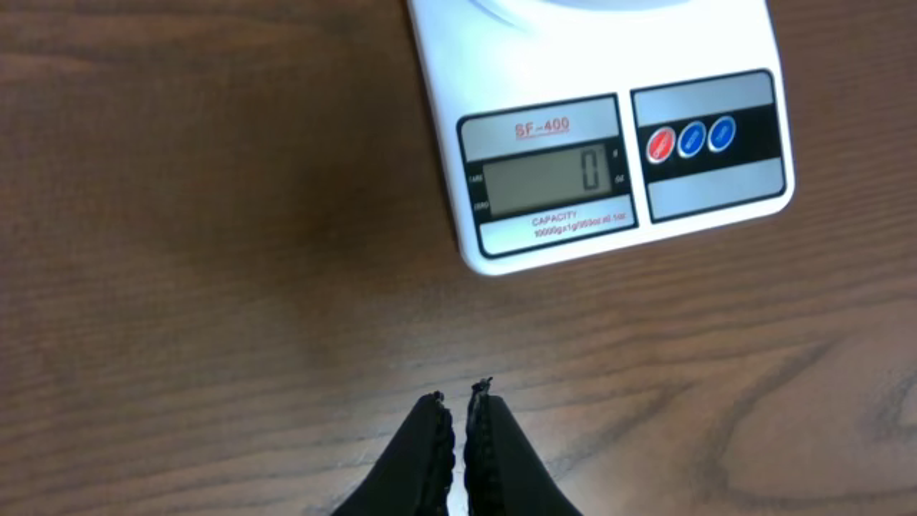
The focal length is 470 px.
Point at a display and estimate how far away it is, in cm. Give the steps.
Position in the image: (555, 178)
Edge pixels: (487, 190), (607, 169)
Apparent span = sqrt((607 - 487)^2 + (190 - 169)^2) = 122 px
Actual span: about 5.0 cm
Distance from the camera = focal length * actual span / apparent span = 470 * 5.0 / 122 = 19.3 cm
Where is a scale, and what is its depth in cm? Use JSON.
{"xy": [609, 99], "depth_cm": 18.7}
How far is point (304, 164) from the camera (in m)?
0.188
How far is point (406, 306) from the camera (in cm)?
19.0
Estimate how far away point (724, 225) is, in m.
0.213
